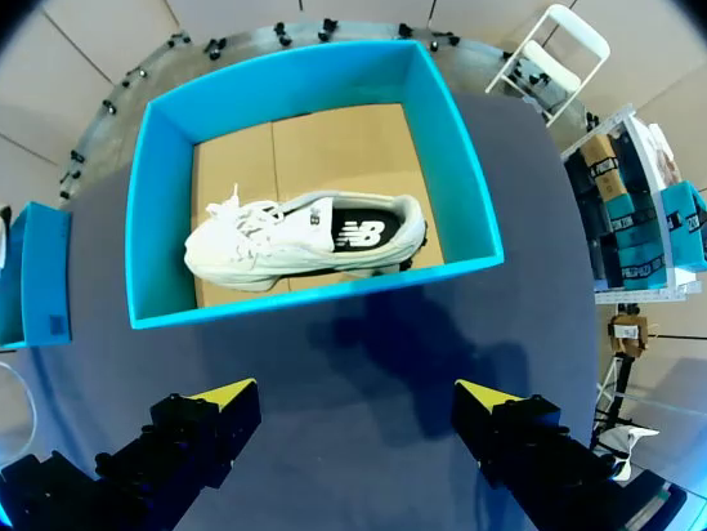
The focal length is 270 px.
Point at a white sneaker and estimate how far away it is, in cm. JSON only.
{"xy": [307, 240], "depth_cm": 24.4}
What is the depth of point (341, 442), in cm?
34.0
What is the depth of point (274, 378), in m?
0.344
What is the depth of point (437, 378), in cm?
34.9
